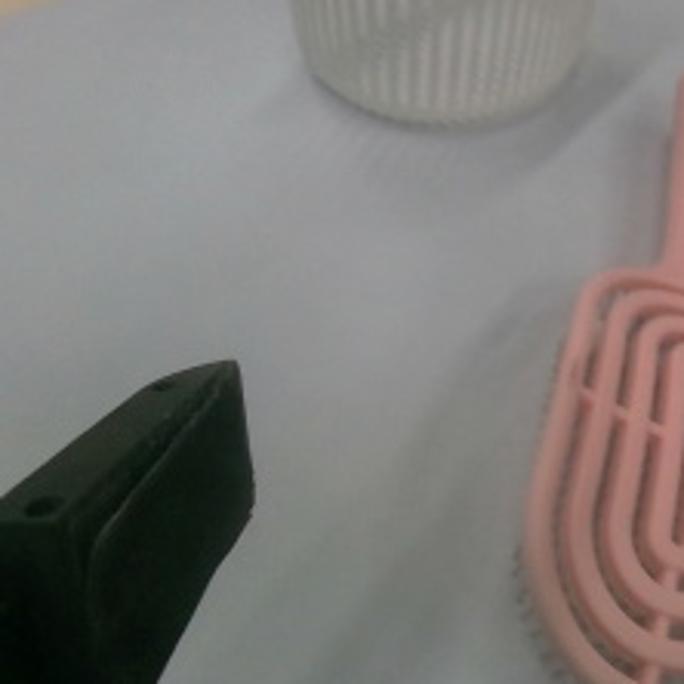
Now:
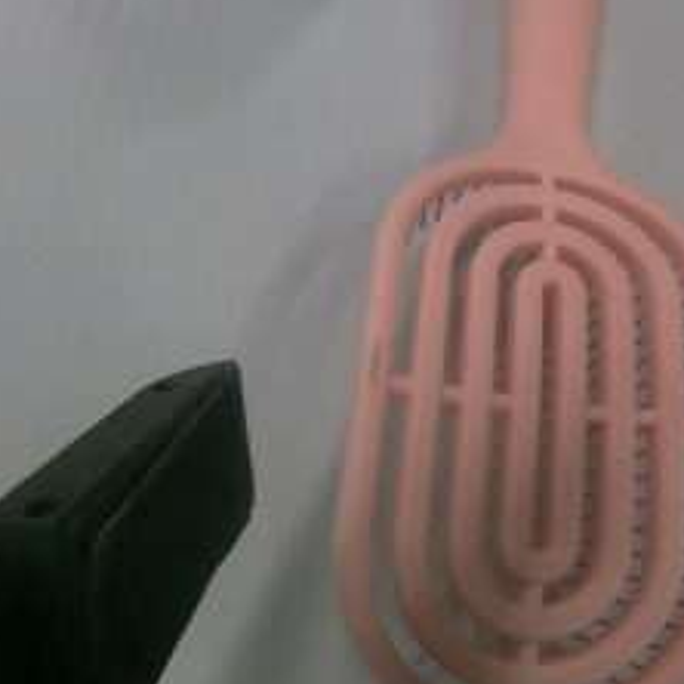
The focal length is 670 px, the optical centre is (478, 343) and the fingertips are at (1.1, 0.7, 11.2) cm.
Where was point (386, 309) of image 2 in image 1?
[582, 342]
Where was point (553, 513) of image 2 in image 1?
out of view
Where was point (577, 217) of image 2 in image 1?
out of view
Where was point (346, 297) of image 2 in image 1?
[523, 366]
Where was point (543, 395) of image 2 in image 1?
out of view
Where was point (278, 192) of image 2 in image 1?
[482, 286]
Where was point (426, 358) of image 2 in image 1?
[606, 383]
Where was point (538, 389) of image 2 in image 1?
[683, 425]
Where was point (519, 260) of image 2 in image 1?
[672, 340]
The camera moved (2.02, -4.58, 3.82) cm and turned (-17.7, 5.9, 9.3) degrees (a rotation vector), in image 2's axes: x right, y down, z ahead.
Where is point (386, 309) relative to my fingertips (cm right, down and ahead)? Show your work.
Same point in image 1: (582, 342)
Lens distortion: small
Without the rotation = (582, 342) rotated by (17.7, -5.9, -9.3) degrees = (497, 118)
Disparity in y = 118 - 309 = -191 px
Pixels from centre = 118 - 343 = -225 px
Depth = (focal length · move down - pixels from centre · move ahead) / disparity = (670 · (-4.58) - (-225) · 3.82) / (-191) = (-3068.6 - (-859.5)) / (-191) = -2209.1 / (-191) = 11.6 cm
Right of the camera = (x - centre x) · depth / focal length = (386 - 478) · 11.6 / 670 = -1.6 cm
Down from the camera = (y - centre y) · depth / focal length = (309 - 343) · 11.6 / 670 = -0.6 cm
Offset = (right, down, depth) - fingertips = (-1.6, -0.6, 11.6) - (1.1, 0.7, 11.2) = (-2.7, -1.3, 0.4) cm
Would the fingertips close on that exact spot? maybe
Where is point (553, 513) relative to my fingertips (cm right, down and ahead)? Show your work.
Same point in image 1: out of view, so can't triangulate
Depth ≈ 12.0 cm
Right of the camera = (x - centre x) · depth / focal length = (553 - 478) · 12.0 / 670 = 1.3 cm
Down from the camera = (y - centre y) · depth / focal length = (513 - 343) · 12.0 / 670 = 3.0 cm
Offset = (right, down, depth) - fingertips = (1.3, 3.0, 12.0) - (1.1, 0.7, 11.2) = (0.2, 2.3, 0.8) cm
Would the fingertips close on that exact spot? no
